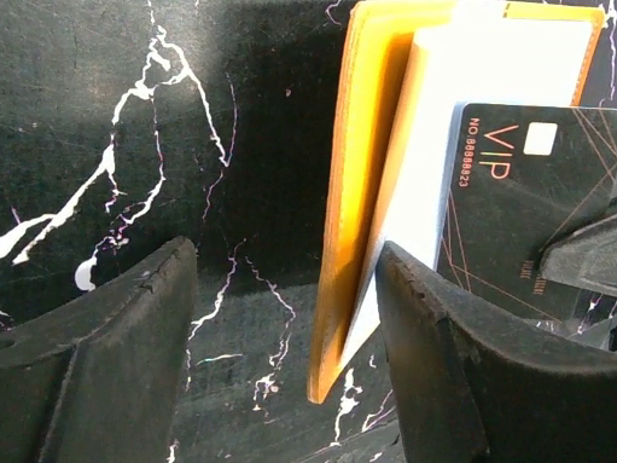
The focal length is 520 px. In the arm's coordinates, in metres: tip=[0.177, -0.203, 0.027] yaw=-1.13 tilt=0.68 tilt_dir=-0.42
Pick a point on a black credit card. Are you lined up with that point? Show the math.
Black credit card: pixel (540, 154)
Where the gripper would land, going straight down: (283, 248)
Error right in the image ≈ 0.088 m
Error up in the image ≈ 0.016 m
Image right, in the arm's axes = (cos(yaw), sin(yaw)) = (cos(-1.13), sin(-1.13)) = (0.427, -0.904)
Image up, in the arm's axes = (-sin(yaw), cos(yaw)) = (0.904, 0.427)
Move = error right · image right + error up · image up = 0.088 · (0.427, -0.904) + 0.016 · (0.904, 0.427) = (0.052, -0.073) m
Target = tip + move = (0.177, -0.203) + (0.052, -0.073) = (0.229, -0.276) m
Distance to move = √(0.052² + (-0.073)²) = 0.090 m
Lined up (within 0.02 m)? 0.090 ≥ 0.02, so no
